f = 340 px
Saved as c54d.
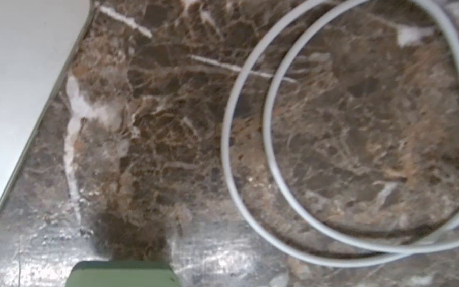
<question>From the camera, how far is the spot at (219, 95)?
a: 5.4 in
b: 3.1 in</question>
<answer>a</answer>
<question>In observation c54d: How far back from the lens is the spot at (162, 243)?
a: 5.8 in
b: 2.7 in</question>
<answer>a</answer>
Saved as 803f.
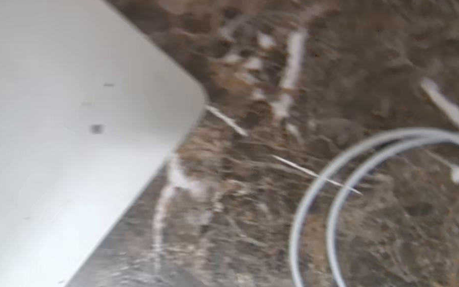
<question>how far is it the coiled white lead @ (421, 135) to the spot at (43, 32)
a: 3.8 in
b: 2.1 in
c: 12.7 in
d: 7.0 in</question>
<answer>d</answer>
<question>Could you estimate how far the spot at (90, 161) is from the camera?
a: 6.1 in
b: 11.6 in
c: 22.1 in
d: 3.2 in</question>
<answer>a</answer>
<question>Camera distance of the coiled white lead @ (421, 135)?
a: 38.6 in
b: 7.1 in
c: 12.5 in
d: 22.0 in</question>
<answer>b</answer>
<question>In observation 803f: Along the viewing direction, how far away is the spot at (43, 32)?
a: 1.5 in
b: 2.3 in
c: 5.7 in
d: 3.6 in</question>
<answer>c</answer>
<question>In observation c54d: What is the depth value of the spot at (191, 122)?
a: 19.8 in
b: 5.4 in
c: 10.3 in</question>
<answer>b</answer>
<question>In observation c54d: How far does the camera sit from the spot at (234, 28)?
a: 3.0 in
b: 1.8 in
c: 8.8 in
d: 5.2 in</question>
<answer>d</answer>
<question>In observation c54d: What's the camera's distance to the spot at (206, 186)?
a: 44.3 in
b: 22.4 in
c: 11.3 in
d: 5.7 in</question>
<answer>d</answer>
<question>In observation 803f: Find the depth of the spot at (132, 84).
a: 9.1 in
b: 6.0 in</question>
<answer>b</answer>
